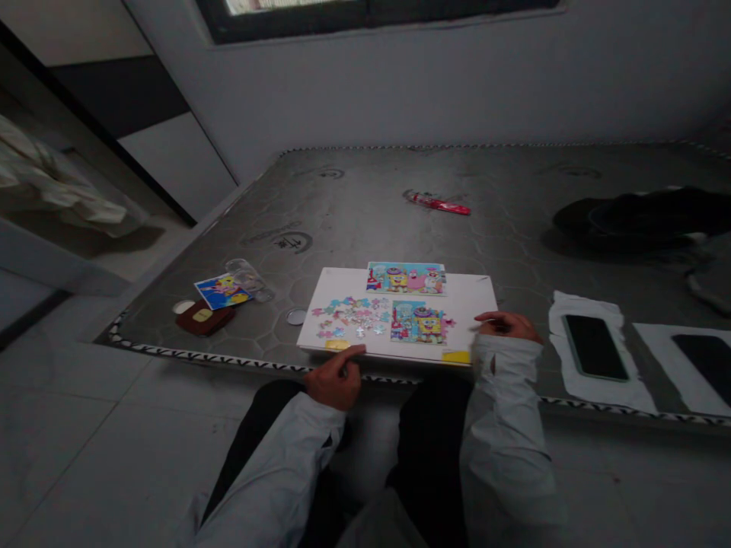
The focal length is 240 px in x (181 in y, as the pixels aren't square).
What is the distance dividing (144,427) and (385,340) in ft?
3.531

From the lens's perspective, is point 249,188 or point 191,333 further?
point 249,188

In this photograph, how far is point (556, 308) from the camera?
56.2cm

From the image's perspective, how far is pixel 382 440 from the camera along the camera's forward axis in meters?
0.641

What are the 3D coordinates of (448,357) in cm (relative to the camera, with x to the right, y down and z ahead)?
(13.3, 17.9, 38.3)

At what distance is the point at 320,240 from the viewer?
767 millimetres

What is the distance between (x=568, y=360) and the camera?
486mm

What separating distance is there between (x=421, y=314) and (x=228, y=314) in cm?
45.8

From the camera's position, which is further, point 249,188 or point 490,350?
point 249,188

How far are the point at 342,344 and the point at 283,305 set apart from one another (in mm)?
261

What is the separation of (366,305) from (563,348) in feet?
1.409

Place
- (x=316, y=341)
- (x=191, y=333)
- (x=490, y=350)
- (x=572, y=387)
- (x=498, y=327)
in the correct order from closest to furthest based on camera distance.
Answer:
(x=490, y=350) < (x=498, y=327) < (x=316, y=341) < (x=572, y=387) < (x=191, y=333)

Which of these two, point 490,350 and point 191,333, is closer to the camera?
point 490,350

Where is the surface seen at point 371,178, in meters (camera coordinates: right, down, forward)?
(0.022, -0.551, 1.054)

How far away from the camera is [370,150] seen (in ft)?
4.132

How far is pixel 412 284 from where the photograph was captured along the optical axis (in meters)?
0.474

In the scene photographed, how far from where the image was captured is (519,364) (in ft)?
0.982

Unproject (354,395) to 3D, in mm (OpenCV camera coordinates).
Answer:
(-17, 236, 339)

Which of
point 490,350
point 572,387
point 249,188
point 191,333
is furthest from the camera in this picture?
point 249,188

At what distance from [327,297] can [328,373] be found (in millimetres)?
182

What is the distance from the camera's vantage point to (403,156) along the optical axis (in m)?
1.202

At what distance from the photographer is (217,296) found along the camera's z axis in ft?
1.979

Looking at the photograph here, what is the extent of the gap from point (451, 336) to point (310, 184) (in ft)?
3.257
